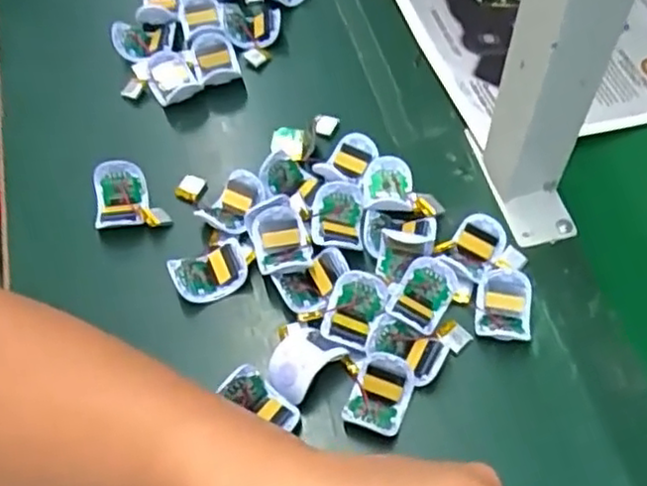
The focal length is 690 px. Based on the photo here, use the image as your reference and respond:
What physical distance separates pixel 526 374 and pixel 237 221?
19.0 centimetres

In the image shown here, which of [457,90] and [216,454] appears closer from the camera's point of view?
[216,454]

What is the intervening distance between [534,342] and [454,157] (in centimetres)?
14.2

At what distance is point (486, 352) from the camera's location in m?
0.376

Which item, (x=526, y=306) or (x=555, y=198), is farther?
(x=555, y=198)

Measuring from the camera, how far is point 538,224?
1.359 feet

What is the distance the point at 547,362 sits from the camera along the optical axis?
369mm

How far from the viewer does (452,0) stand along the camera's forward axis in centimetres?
53.2

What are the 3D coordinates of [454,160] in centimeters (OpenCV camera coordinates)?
(8.7, -5.5, 45.4)

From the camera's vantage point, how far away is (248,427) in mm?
292

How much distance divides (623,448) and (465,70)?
0.903 feet

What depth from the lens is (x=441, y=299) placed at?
0.387 meters

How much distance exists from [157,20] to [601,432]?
0.411m

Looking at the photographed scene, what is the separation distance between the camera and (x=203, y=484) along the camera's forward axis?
0.271 metres

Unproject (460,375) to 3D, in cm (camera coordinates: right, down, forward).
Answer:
(7.6, 7.3, 37.4)

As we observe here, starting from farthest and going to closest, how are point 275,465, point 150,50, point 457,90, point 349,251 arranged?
point 150,50 > point 457,90 > point 349,251 > point 275,465

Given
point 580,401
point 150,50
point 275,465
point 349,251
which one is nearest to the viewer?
point 275,465

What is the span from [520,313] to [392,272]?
0.252 ft

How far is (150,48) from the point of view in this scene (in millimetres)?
521

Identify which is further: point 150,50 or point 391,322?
point 150,50

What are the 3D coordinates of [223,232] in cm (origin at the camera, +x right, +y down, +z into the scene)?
(-5.9, -0.6, 42.1)

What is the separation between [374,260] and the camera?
1.331 feet
